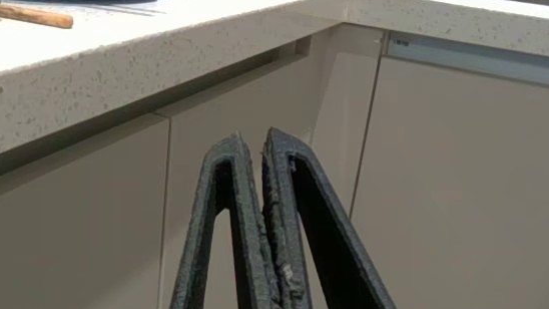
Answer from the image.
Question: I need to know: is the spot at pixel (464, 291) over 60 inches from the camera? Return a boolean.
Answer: False

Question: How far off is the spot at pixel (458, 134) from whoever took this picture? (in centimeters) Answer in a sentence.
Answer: The range from the camera to the spot at pixel (458, 134) is 80.1 centimeters.

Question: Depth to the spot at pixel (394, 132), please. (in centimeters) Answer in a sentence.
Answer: The spot at pixel (394, 132) lies at roughly 83.2 centimeters from the camera.

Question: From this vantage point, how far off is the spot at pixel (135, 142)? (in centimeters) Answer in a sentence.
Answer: From where the picture was taken, the spot at pixel (135, 142) is about 47.7 centimeters away.

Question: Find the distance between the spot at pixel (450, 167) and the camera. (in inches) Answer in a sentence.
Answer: Seen from the camera, the spot at pixel (450, 167) lies at a depth of 32.1 inches.

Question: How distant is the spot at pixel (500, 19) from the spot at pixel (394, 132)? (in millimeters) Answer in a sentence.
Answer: Between the spot at pixel (394, 132) and the spot at pixel (500, 19), the distance is 182 millimeters.

